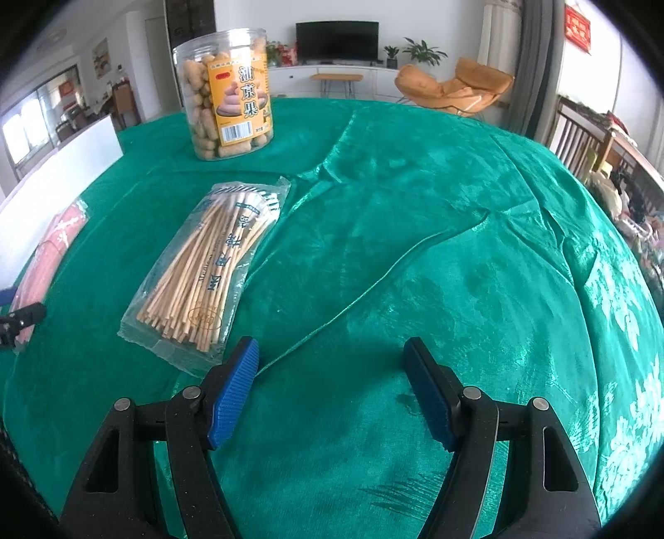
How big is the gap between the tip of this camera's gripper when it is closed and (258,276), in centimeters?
6.0

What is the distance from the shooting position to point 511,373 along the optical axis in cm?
10.7

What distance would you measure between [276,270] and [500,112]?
8.866 ft

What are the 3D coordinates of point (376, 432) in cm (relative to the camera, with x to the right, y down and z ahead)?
(2.1, 6.9, 9.6)

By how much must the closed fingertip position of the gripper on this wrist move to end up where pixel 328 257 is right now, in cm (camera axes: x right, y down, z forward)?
(-0.1, -4.7, 3.0)

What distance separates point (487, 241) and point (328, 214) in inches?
4.88

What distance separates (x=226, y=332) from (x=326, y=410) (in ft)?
0.21

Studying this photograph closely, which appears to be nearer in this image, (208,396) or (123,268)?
(208,396)

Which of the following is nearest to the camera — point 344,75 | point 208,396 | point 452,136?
point 208,396

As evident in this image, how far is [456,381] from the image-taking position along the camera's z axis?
7.8 centimetres

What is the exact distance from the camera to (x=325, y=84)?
2.10 m

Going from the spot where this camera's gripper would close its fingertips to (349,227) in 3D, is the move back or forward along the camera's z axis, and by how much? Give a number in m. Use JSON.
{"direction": "forward", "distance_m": 0.048}

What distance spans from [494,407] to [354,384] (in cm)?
6.5

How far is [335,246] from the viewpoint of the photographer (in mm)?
165

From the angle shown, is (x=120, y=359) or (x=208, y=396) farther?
(x=120, y=359)

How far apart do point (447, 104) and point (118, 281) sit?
1742 millimetres

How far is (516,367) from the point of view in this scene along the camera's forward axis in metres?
0.11

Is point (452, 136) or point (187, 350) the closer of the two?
point (187, 350)

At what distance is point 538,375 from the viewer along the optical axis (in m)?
0.10

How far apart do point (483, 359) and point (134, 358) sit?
0.646 feet

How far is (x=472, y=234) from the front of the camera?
17.3 centimetres

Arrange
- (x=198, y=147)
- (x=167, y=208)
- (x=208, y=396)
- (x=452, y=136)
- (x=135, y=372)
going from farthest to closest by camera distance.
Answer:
(x=452, y=136) > (x=198, y=147) > (x=167, y=208) > (x=135, y=372) > (x=208, y=396)

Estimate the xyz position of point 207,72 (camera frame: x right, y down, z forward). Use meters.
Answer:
(-0.124, -0.207, 0.178)

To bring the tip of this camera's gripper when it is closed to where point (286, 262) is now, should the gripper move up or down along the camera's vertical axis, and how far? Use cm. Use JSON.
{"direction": "up", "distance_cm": 4.4}

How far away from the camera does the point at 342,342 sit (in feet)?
0.41

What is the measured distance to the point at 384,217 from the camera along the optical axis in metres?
0.18

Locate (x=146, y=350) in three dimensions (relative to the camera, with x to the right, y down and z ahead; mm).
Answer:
(-106, 44, 117)
